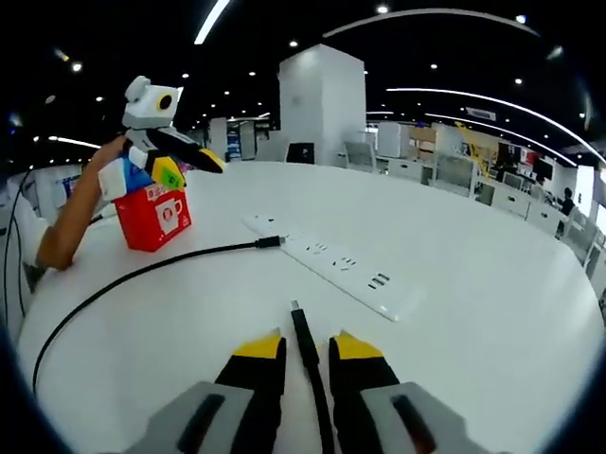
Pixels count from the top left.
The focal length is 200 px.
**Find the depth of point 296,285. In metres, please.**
roughly 0.18 metres

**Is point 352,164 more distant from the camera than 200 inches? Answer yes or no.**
no

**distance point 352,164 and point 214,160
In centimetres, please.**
roughly 236 centimetres

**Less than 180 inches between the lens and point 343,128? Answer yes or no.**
yes

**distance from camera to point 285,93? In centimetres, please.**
roughly 266 centimetres

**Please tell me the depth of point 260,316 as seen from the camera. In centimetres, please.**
roughly 14 centimetres

